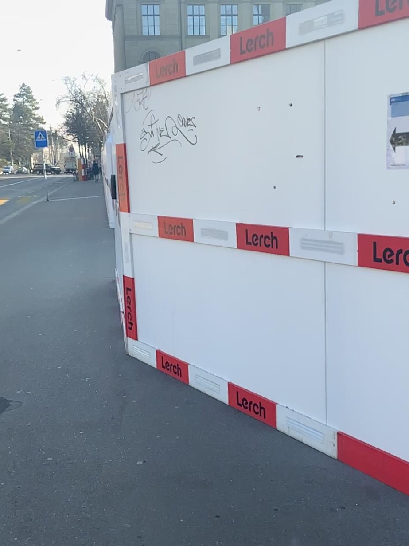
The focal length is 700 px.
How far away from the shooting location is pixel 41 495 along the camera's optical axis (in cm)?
318

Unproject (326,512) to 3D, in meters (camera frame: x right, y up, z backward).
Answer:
(0.51, -1.00, -2.92)

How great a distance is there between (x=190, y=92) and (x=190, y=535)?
267 centimetres

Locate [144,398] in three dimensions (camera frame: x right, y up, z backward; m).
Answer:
(-0.39, -0.81, -4.49)

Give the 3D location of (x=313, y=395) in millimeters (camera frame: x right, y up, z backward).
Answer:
(564, -633, -3626)

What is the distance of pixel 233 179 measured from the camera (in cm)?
404

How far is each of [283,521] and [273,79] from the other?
2.13 meters

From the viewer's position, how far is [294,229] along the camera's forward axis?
360 centimetres

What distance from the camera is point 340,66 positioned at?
10.4 feet

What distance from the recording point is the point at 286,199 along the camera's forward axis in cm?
362

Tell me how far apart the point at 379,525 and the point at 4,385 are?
9.34 feet

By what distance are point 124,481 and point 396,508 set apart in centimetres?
124

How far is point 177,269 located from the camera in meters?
4.82

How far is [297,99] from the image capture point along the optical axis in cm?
346

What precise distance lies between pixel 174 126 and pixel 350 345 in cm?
203

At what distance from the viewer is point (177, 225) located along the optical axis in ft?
15.4

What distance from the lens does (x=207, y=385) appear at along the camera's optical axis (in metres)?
4.59
